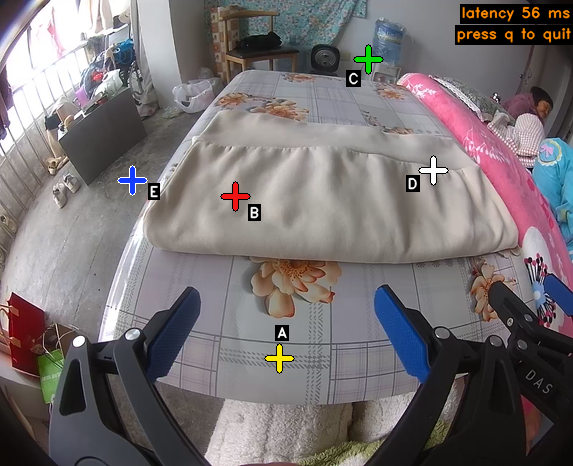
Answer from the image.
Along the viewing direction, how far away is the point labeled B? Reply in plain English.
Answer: Maybe 24.1 cm.
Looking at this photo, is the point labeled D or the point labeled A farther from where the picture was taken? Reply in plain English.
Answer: The point labeled D is further away.
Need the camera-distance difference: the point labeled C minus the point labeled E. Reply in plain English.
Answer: The point labeled C is farther by 45.3 cm.
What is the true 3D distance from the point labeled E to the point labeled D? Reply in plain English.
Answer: About 129.2 cm, straight-line.
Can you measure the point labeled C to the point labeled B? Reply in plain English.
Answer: About 203.3 cm, straight-line.
